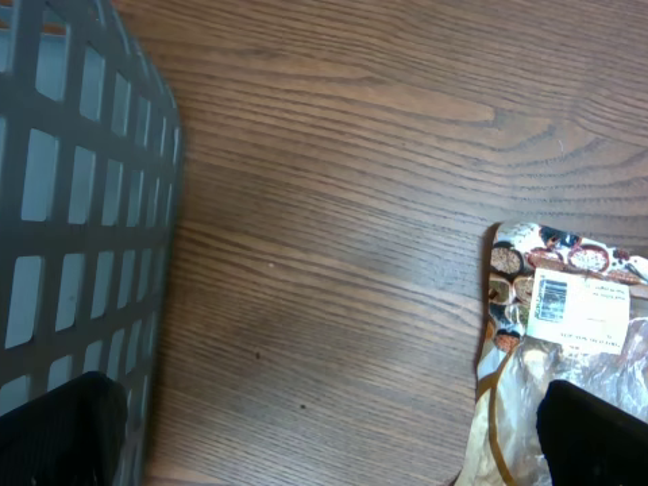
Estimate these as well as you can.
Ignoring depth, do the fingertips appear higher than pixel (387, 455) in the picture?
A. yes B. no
A.

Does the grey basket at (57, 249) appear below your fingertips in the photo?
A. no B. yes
A.

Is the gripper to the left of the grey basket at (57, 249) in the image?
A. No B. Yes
A.

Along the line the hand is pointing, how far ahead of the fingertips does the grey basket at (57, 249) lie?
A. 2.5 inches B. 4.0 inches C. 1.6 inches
A.

